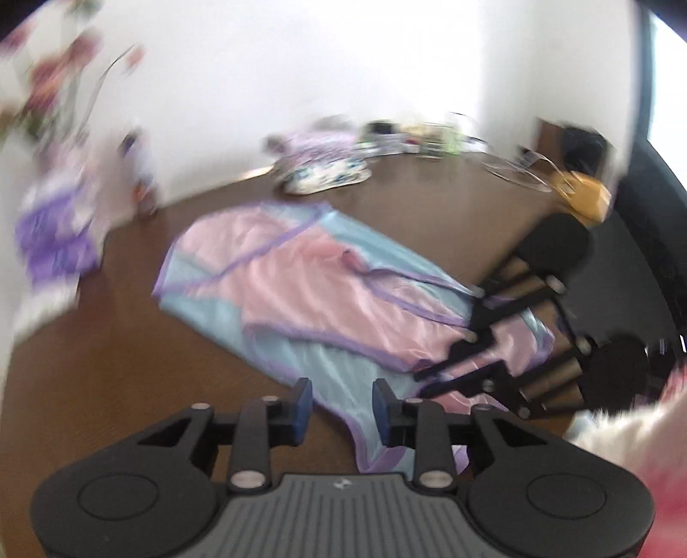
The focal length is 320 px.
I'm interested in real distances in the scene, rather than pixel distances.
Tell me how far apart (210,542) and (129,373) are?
0.296 meters

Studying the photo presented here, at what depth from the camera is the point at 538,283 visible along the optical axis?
6.65 inches

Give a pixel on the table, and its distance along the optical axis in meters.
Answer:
(107, 365), 0.268 meters

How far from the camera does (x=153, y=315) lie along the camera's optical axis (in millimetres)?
328

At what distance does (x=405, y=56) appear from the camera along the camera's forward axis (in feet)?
2.509

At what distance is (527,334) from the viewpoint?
0.908ft

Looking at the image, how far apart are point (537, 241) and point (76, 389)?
42.5 cm

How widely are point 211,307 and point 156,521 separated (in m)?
0.311

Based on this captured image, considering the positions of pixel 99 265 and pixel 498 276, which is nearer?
pixel 498 276

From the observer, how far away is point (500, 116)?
3.820ft

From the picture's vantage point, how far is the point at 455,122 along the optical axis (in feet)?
2.870

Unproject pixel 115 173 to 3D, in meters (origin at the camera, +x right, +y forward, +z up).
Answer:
(-0.508, 0.528, 0.308)

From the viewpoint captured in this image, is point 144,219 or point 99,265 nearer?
point 99,265

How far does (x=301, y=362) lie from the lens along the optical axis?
0.271 metres

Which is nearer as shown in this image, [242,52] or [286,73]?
[242,52]

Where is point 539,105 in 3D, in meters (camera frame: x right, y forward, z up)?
(1.071, 1.217, 1.119)

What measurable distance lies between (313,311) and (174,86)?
63.6cm

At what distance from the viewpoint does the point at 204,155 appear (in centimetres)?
64.8
